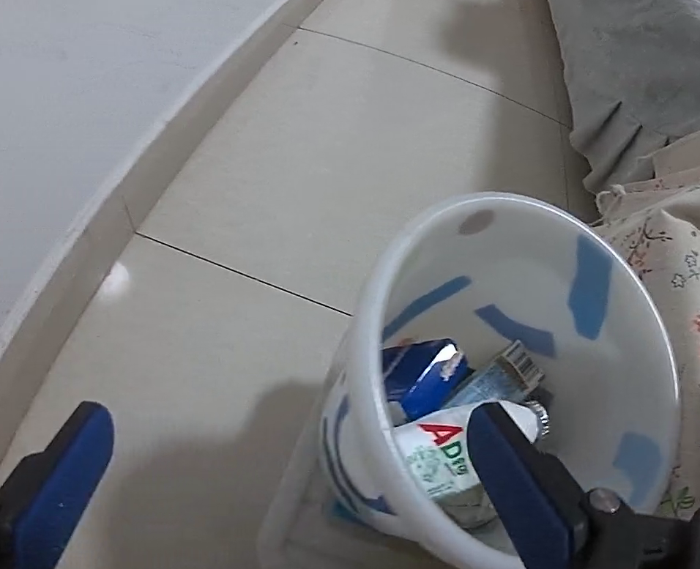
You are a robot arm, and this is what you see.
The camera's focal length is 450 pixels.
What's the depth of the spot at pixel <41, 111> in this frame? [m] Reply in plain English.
The camera is separated from the spot at pixel <41, 111> by 0.30 m.

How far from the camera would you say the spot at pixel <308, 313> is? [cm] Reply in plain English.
Along the camera's viewing axis, the spot at pixel <308, 313> is 51 cm out.

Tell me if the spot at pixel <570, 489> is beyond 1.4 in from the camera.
yes

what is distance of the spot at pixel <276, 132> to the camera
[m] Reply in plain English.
The distance between the lens and the spot at pixel <276, 132> is 0.65 m.

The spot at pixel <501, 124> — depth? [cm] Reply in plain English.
The distance between the lens and the spot at pixel <501, 124> is 78 cm.

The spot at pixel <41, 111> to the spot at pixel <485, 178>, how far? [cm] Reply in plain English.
The segment joining the spot at pixel <41, 111> and the spot at pixel <485, 178> has a length of 62 cm.

